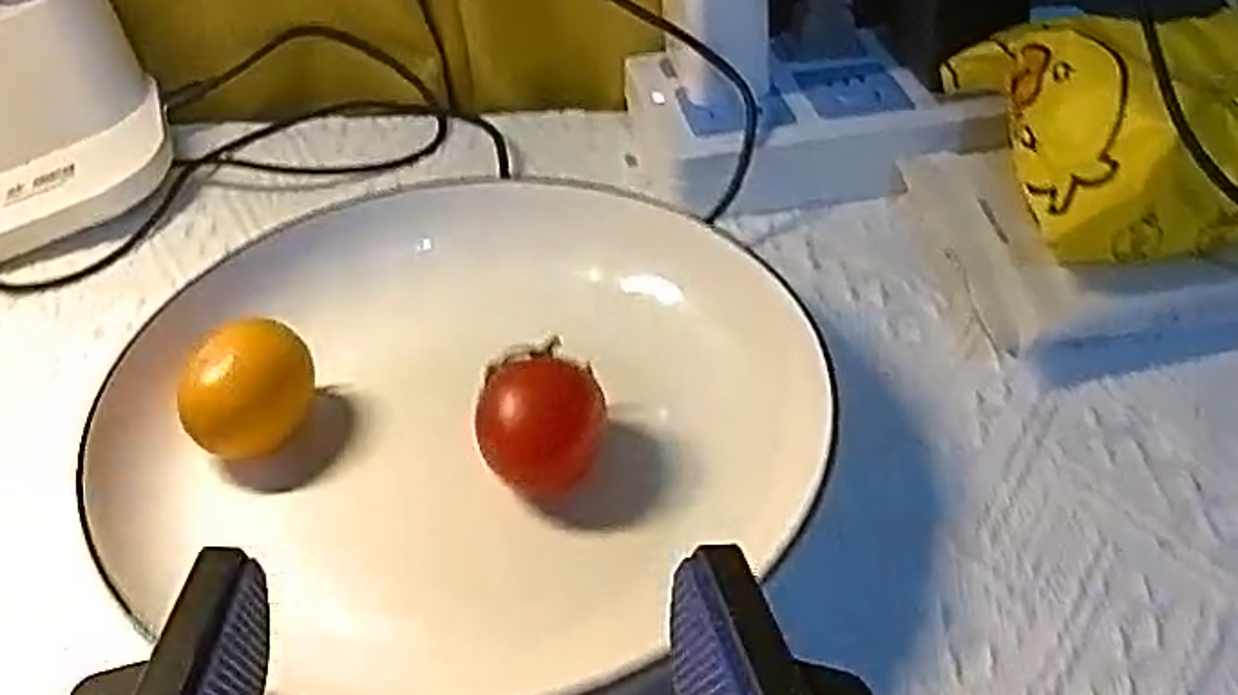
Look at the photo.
- Bucketing x into two bins where bin 0 is the right half, which does the part of the yellow bag at (1112, 180) fall in, column 0 or column 1?
- column 0
- Scanned at equal distance, which of the red tomato at (538, 415) or the white plate at (428, 596) would fill more pixels of a time-of-flight sensor's image?
- the white plate
- A slot cut to match the width of the red tomato at (538, 415) is used for the white plate at (428, 596). Is the slot too wide or too narrow for it?
- too narrow
